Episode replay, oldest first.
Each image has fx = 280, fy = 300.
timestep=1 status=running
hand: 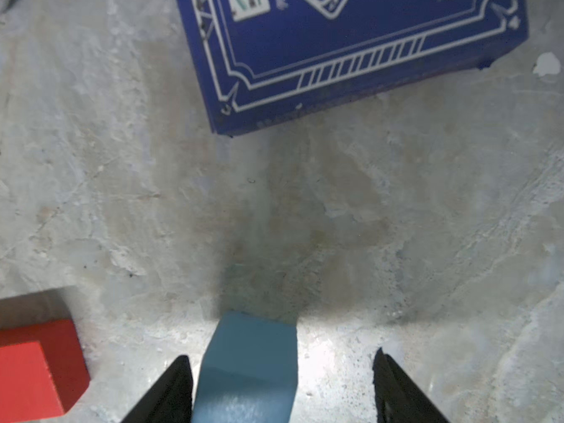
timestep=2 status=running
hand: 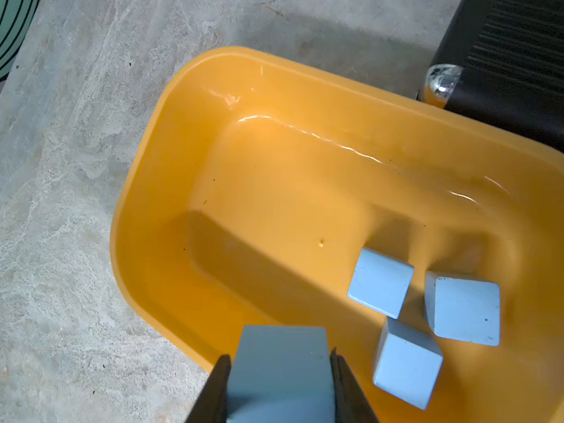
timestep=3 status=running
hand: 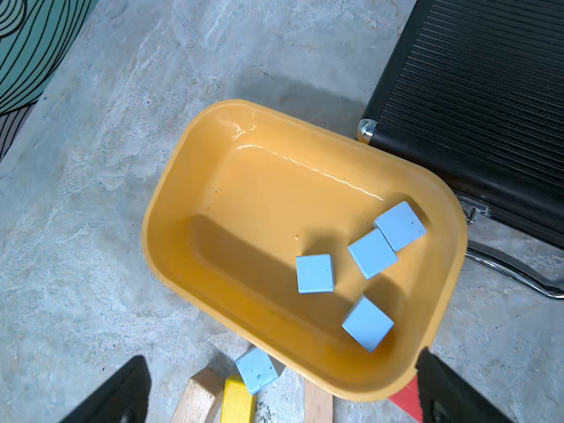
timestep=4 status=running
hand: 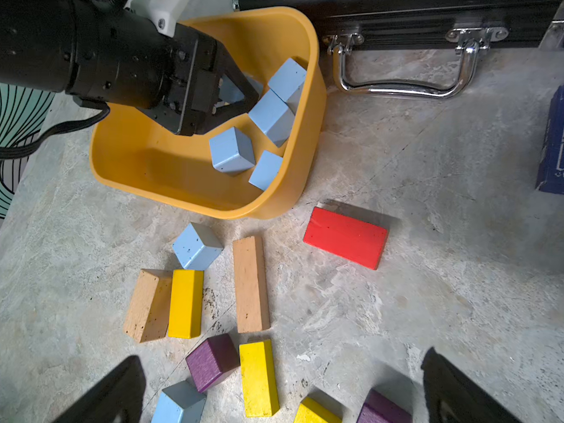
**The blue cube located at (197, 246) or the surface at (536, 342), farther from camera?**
I think the blue cube located at (197, 246).

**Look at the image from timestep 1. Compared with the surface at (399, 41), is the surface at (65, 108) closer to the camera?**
Nope

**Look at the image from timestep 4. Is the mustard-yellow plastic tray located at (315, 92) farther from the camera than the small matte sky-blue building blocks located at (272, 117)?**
Nope

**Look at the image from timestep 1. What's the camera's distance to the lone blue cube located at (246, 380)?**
That's 8.1cm.

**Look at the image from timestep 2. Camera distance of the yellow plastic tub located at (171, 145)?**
Close to 19.7cm.

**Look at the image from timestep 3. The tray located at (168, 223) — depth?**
The camera is 27.3cm from the tray located at (168, 223).

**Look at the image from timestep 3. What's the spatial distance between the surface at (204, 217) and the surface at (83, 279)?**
17.0cm or so.

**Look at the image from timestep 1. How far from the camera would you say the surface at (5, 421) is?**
Looks like 10.4cm.

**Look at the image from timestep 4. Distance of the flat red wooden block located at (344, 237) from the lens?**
Approximately 21.8cm.

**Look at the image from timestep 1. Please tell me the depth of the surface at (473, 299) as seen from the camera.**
About 10.9cm from the camera.

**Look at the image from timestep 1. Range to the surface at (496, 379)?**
The camera is 11.4cm from the surface at (496, 379).

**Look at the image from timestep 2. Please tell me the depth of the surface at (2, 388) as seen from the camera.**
The surface at (2, 388) sits about 29.6cm away.

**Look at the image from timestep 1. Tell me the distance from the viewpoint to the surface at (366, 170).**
It's 10.3cm away.

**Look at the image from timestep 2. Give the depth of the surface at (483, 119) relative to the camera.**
13.0cm, roughly.

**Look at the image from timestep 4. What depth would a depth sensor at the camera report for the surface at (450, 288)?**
The camera is 19.8cm from the surface at (450, 288).

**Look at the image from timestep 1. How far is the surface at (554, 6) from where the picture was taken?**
The surface at (554, 6) sits about 9.4cm away.

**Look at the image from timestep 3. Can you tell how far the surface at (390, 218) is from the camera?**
Maybe 23.8cm.

